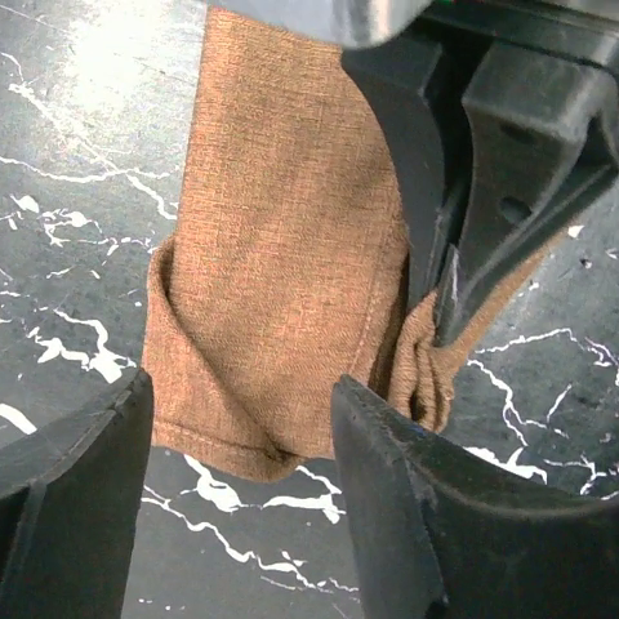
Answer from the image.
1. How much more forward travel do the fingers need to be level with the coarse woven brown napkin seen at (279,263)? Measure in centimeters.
6.7 centimeters.
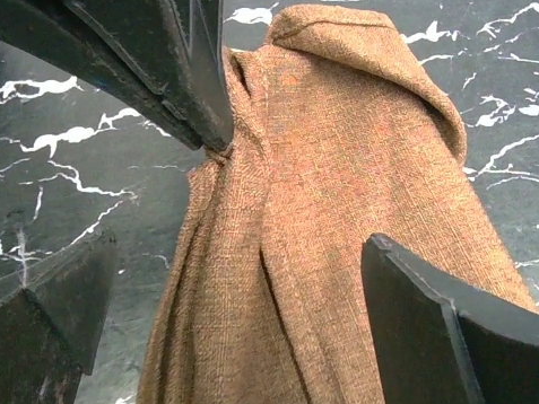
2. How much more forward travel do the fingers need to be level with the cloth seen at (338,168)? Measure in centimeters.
5.3 centimeters.
